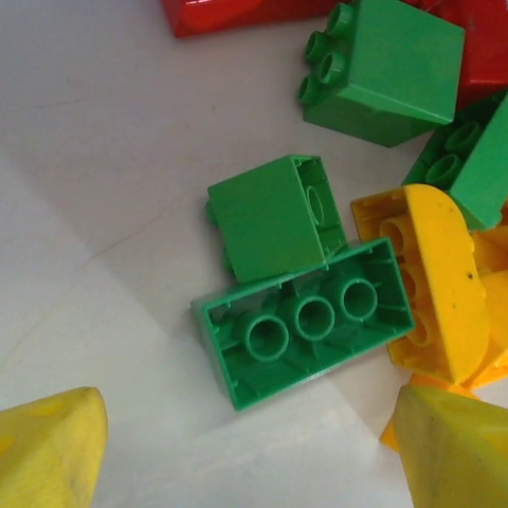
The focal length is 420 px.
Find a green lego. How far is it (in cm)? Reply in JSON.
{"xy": [380, 85], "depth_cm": 12.3}
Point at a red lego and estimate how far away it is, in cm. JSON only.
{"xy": [192, 16], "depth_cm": 12.4}
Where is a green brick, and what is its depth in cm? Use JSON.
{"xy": [473, 158], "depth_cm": 13.2}
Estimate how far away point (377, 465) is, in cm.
15.4
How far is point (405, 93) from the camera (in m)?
0.125
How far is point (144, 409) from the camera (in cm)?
13.0
